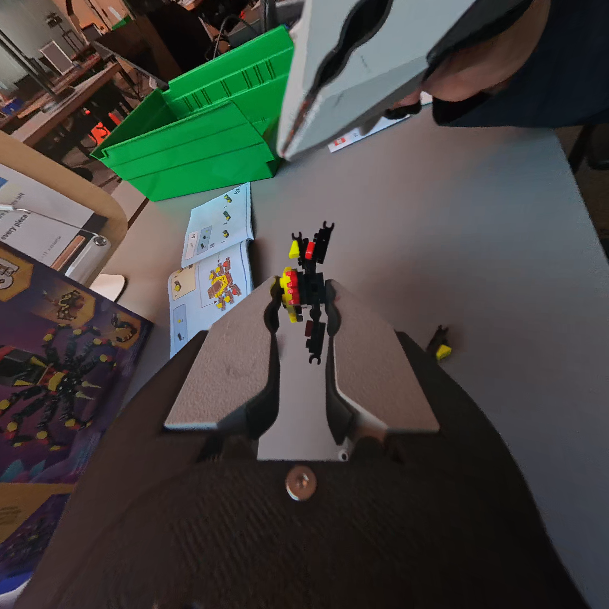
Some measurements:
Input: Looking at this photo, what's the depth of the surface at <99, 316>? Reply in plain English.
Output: The surface at <99, 316> appears at a camera distance of 9.4 inches.
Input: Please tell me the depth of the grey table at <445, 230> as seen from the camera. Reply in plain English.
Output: From where the picture was taken, the grey table at <445, 230> is about 8.5 inches away.
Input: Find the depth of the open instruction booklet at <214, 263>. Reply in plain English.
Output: In this image, the depth of the open instruction booklet at <214, 263> is roughly 10.8 inches.
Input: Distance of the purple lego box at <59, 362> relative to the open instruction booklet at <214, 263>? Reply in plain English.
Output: Between the open instruction booklet at <214, 263> and the purple lego box at <59, 362>, the distance is 6.0 inches.
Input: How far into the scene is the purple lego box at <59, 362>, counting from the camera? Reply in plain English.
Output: The distance between the lens and the purple lego box at <59, 362> is 8.1 inches.
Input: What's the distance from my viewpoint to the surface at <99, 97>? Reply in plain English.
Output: The range from the camera to the surface at <99, 97> is 60.8 inches.
